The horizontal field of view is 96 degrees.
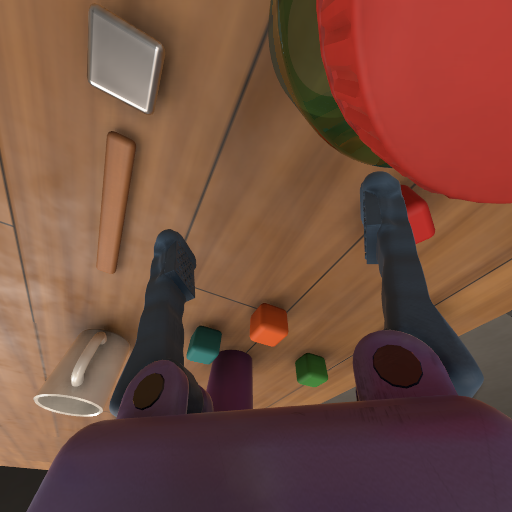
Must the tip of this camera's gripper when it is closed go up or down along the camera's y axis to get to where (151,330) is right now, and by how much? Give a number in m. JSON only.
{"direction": "down", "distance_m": 0.047}

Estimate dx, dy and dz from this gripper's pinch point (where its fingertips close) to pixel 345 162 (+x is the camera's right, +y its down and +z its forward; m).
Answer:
(0.057, -0.048, 0.029)

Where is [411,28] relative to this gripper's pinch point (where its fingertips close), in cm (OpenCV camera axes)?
(1.1, -0.7, -10.8)

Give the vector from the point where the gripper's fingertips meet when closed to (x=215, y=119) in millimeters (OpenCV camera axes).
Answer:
(-33, -69, 14)

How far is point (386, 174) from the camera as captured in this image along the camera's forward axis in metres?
0.10

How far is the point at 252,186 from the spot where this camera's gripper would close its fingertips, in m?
0.06

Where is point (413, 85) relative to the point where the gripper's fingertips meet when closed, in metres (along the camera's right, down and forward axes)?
(0.014, -0.003, -0.104)

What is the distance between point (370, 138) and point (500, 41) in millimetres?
18

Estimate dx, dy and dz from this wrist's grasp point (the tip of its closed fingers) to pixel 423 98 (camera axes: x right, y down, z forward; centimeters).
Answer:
(1.6, -0.2, -10.3)

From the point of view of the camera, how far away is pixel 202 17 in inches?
4.67

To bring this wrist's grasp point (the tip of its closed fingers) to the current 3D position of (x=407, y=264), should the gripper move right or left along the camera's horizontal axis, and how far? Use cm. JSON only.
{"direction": "right", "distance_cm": 4.1}

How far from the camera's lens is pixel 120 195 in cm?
17.5

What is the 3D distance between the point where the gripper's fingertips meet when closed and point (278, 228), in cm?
6.7

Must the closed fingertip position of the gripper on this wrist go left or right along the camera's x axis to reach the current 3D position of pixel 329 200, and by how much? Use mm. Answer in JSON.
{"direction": "right", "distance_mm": 52}

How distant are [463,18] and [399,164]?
0.65 inches

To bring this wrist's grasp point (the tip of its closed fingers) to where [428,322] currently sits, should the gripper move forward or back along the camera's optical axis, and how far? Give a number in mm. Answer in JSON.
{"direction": "back", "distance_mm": 77}

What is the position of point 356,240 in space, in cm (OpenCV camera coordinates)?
(9.0, -1.4, 20.6)

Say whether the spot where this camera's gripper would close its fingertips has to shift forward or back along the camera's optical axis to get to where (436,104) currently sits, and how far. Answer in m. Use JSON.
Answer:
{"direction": "back", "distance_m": 0.103}

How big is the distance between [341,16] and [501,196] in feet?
0.13

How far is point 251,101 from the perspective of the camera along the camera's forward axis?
0.14m
